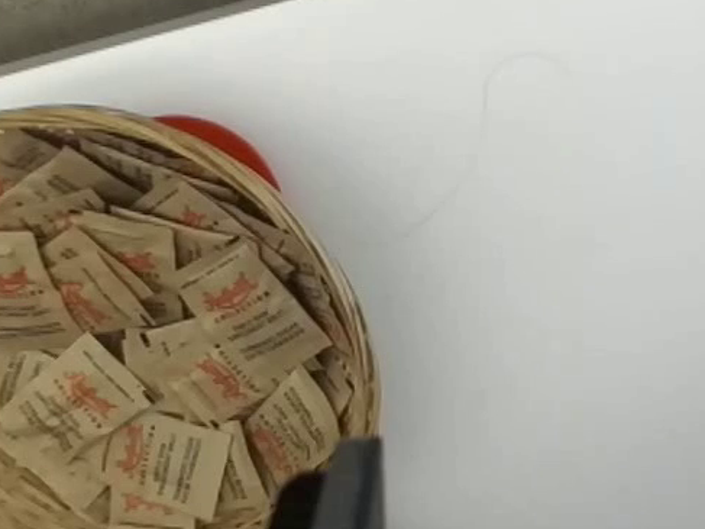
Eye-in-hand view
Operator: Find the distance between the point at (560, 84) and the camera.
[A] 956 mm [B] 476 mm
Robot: B
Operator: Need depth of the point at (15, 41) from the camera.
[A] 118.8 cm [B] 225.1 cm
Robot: A
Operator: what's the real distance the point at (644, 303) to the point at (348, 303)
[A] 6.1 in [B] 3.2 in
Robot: A
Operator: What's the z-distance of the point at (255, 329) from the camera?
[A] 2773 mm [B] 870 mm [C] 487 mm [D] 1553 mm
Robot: C
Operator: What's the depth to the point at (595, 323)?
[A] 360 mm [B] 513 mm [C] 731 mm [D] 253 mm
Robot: B
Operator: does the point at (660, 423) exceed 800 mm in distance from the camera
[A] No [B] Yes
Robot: A
